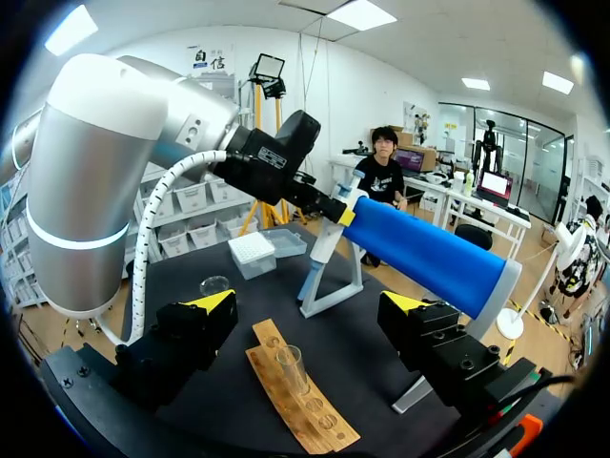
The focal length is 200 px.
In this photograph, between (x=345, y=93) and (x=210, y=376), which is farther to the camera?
(x=345, y=93)

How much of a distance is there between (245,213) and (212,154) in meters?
2.12

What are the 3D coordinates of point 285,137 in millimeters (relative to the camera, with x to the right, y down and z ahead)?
(-25, -90, 200)

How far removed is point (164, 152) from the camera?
0.14 m

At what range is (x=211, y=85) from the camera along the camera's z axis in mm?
1335

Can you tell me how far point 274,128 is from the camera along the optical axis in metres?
2.19

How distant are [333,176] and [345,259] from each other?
2450 millimetres

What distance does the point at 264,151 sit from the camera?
19.0cm

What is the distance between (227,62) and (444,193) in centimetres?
256.7

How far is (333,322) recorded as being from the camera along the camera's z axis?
38.8cm

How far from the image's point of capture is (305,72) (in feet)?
6.94

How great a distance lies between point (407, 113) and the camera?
3.44 meters

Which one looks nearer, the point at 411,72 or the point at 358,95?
the point at 358,95

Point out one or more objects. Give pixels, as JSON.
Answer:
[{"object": "upright glass test tube", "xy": [291, 366]}]

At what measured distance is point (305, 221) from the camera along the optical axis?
2.53 m

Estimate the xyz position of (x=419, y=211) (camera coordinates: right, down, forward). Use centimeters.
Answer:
(176.6, -18.3, 286.4)

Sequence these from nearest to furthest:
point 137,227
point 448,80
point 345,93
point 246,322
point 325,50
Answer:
point 246,322
point 137,227
point 325,50
point 345,93
point 448,80

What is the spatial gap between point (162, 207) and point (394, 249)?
5.970 feet
